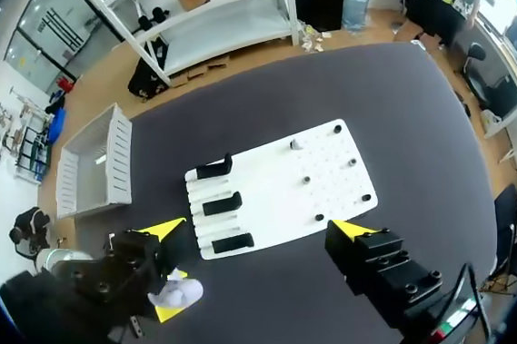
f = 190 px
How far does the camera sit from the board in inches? Approximately 11.6in
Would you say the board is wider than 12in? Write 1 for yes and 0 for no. 0
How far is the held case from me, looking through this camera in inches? Approximately 4.6in
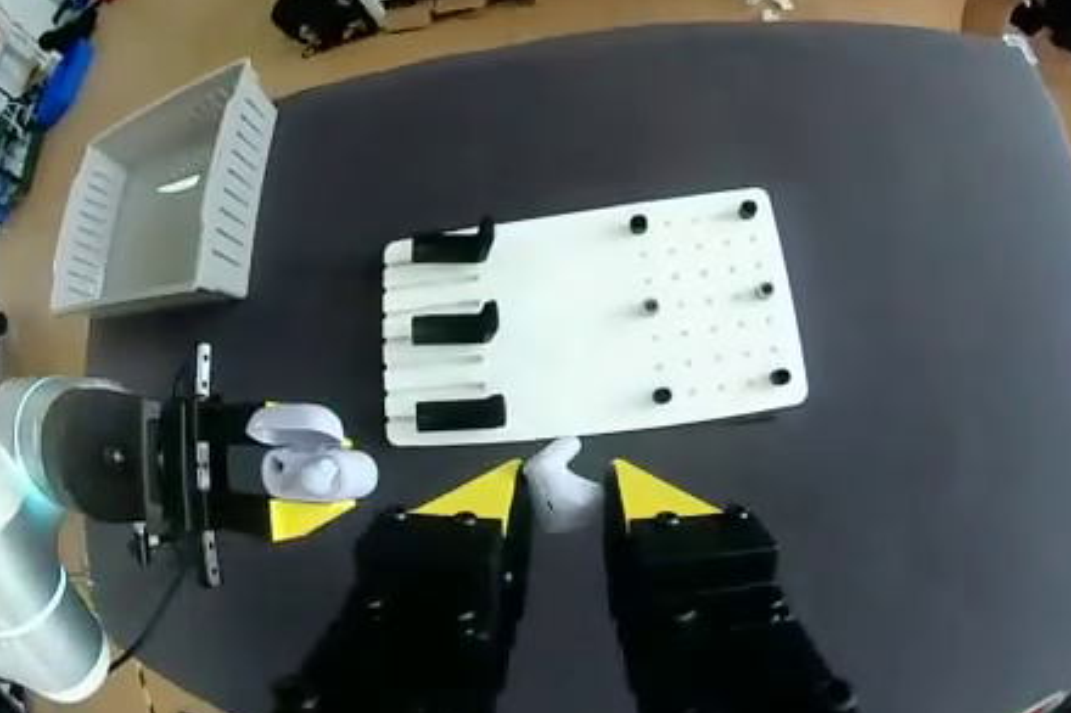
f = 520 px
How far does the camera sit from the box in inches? Approximately 18.5in
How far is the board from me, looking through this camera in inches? Approximately 13.6in
